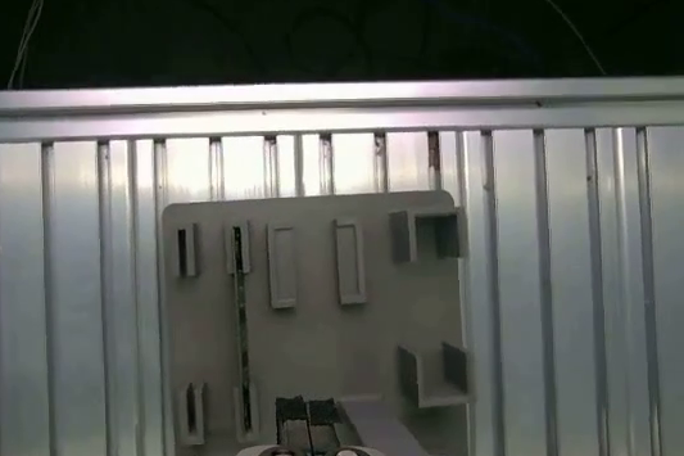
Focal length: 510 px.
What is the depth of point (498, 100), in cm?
37.6
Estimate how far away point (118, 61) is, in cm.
117.1
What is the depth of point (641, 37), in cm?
122.9
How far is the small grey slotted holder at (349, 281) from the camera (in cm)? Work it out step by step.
True size ≈ 20.8 cm
Edge pixels: (167, 334), (461, 324)
Apparent size = sqrt((461 - 167)^2 + (334 - 324)^2) = 294 px
Depth = focal length * true size / apparent size = 510 * 20.8 / 294 = 36.1 cm
